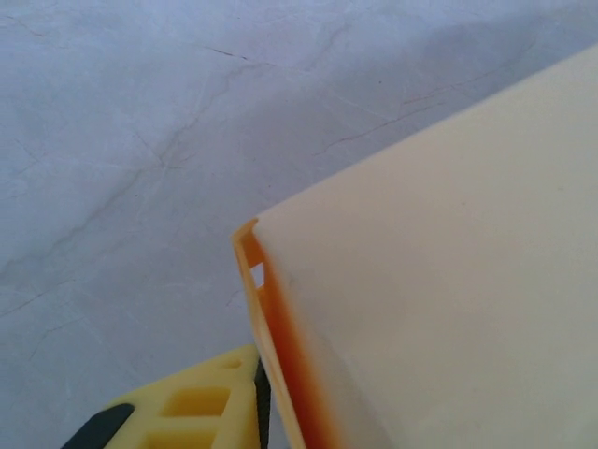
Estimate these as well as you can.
Q: How far back from the lens is the point at x=240, y=76?
A: 17.9 centimeters
Q: Depth reading at the point at x=223, y=388?
A: 6.9 centimeters
Q: Give me the direct distance from the point at x=223, y=388 to the point at x=240, y=76.
A: 15.2 centimeters
Q: For this image, is the camera closer to the point at x=180, y=192 or not, when compared with the point at x=377, y=298? (yes/no)
A: no
Q: Estimate how far from the lens the point at x=266, y=146 is.
A: 16.7 centimeters
Q: What's the range from the camera to the point at x=327, y=90?
A: 18.0 centimeters
Q: From this vantage point, how far off is the point at x=386, y=83?
A: 18.4 centimeters
